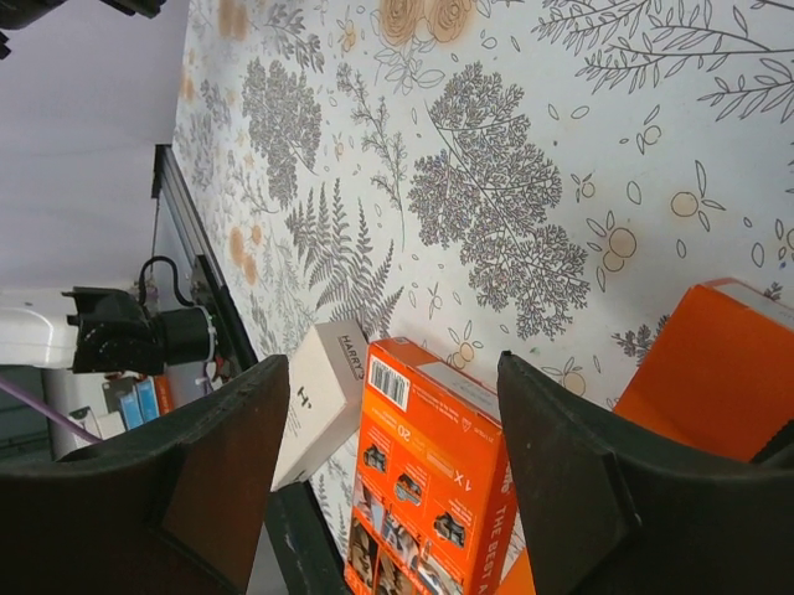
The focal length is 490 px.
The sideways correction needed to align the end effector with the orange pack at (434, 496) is twenty millimetres to the right.
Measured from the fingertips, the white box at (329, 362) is one hundred forty-eight millimetres away.
